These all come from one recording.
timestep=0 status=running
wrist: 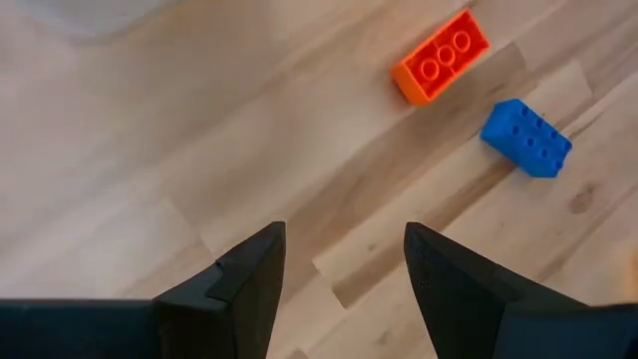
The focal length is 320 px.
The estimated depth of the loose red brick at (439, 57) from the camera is 8.6 inches.
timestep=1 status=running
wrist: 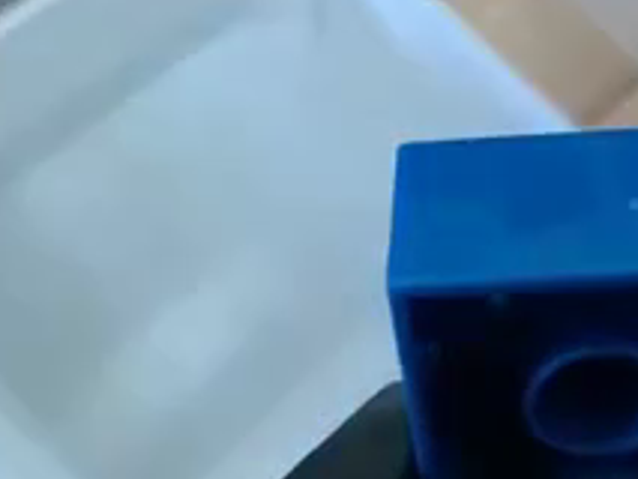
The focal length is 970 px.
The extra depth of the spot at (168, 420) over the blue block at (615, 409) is 6.9 inches.
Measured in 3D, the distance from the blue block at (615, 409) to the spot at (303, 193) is 7.8 inches.
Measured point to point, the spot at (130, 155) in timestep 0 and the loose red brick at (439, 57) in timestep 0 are 8.1 inches apart.
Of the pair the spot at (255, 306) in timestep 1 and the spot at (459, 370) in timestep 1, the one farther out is the spot at (255, 306) in timestep 1.
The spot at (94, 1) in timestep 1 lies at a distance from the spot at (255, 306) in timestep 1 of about 3.3 inches.
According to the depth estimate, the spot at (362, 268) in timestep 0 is 9.0 inches from the camera.
